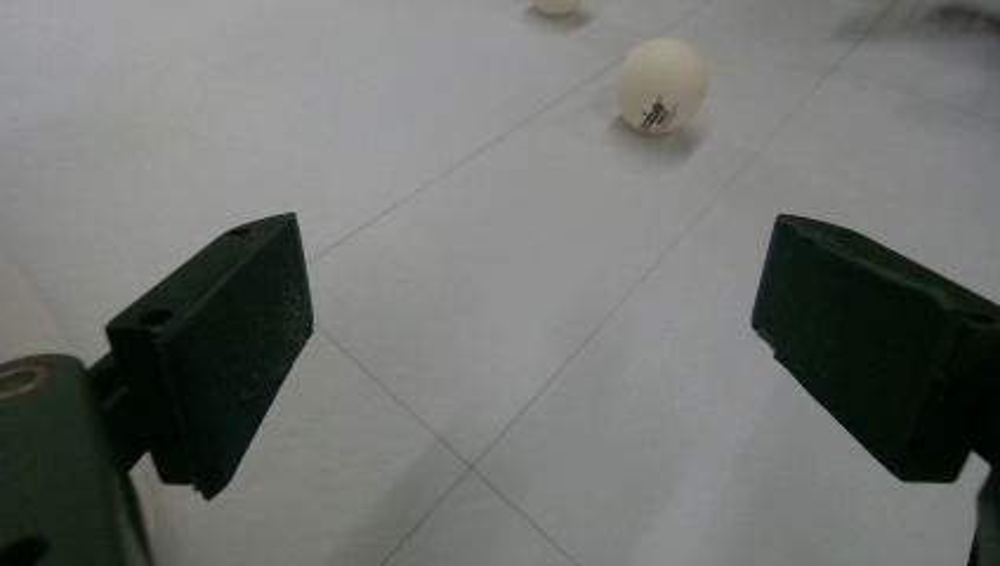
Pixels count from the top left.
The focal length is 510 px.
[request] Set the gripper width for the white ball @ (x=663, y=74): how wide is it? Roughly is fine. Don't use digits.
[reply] Four centimetres
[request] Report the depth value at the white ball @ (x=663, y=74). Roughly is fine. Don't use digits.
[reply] Twenty-one centimetres
